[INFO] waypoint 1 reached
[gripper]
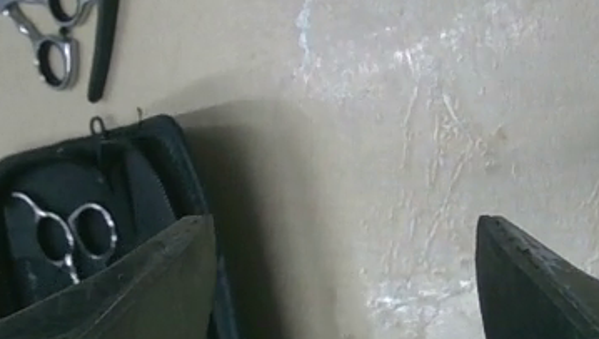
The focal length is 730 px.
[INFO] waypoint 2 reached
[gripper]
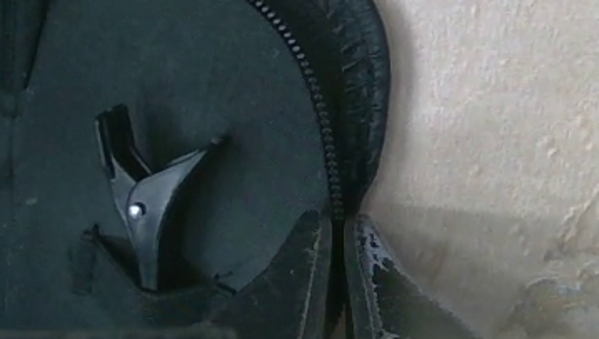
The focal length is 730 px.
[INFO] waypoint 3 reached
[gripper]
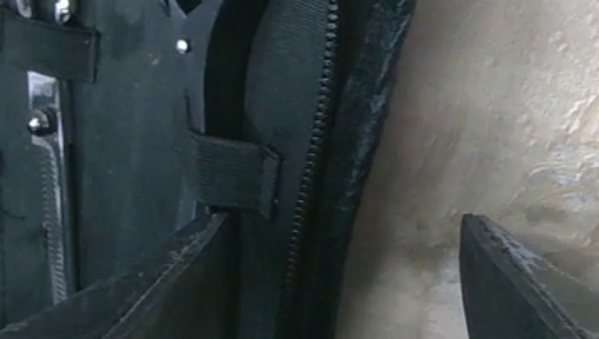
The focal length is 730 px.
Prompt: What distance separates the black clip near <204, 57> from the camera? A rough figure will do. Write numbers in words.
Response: One hundred sixty-three millimetres

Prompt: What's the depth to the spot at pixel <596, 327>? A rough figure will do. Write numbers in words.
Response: Eighty-six millimetres

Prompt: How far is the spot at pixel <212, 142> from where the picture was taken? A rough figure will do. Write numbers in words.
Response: One hundred seventy millimetres

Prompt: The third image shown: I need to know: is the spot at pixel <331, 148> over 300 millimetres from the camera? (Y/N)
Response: N

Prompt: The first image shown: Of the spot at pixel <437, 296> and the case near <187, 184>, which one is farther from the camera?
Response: The case near <187, 184>

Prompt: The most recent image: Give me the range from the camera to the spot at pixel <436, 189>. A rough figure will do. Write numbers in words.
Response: One hundred sixty-eight millimetres

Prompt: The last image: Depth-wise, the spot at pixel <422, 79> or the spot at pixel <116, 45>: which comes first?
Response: The spot at pixel <422, 79>

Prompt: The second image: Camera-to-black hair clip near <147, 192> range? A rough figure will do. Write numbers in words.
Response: One hundred fifty-seven millimetres

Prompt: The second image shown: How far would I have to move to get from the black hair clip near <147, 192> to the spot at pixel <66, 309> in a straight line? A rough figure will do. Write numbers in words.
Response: Forty-three millimetres

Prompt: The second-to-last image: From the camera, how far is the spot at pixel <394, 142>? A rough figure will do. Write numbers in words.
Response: One hundred fifty millimetres

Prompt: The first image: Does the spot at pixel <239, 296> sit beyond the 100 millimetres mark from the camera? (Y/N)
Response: Y

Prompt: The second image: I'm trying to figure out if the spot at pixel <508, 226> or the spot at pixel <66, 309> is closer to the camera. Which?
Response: The spot at pixel <508, 226>

